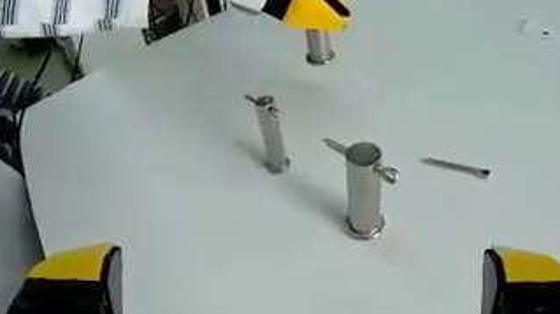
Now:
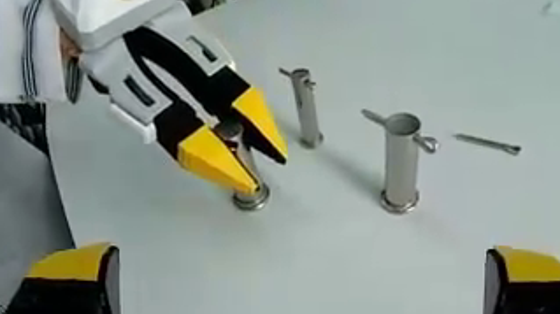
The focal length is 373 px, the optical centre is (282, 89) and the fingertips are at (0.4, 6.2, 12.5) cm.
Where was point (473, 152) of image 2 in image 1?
[442, 176]
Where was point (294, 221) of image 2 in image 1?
[260, 247]
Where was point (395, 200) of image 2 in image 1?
[360, 227]
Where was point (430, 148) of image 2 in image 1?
[391, 178]
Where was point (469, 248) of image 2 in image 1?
[438, 272]
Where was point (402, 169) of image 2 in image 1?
[365, 197]
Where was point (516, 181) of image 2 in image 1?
[488, 202]
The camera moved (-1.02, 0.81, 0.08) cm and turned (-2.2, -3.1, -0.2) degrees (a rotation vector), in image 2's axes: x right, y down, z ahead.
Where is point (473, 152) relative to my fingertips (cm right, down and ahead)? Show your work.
Match in image 1: (442, 176)
Lens distortion: noticeable, but triangulation still works here
With the camera's turn undone = (442, 176) rotated by (2.2, 3.1, 0.2) degrees = (465, 164)
Parallax in y = 164 - 152 = 12 px
Pixels from centre = 164 - 89 = 75 px
Depth = (focal length * move down - pixels from centre * move ahead) / parallax = (373 * 0.81 - 75 * 0.08) / 12 = (302.13 - 6) / 12 = 296.13 / 12 = 24.7 cm
Right of the camera ~ 14.1 cm
Down from the camera ~ 4.7 cm
From the fingertips = (right, down, depth) - fingertips = (14.1, 4.7, 24.7) - (0.4, 6.2, 12.5) = (13.7, -1.5, 12.2) cm
Would closing now pinch that exact spot? no
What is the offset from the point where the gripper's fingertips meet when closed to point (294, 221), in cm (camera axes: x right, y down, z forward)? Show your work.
Match in image 1: (260, 247)
Lens distortion: too large to triangulate
Estimated depth ~ 22.7 cm
Right of the camera ~ 0.7 cm
Down from the camera ~ 8.4 cm
From the fingertips = (right, down, depth) - fingertips = (0.7, 8.4, 22.7) - (0.4, 6.2, 12.5) = (0.3, 2.2, 10.2) cm
Would closing now pinch that exact spot? no
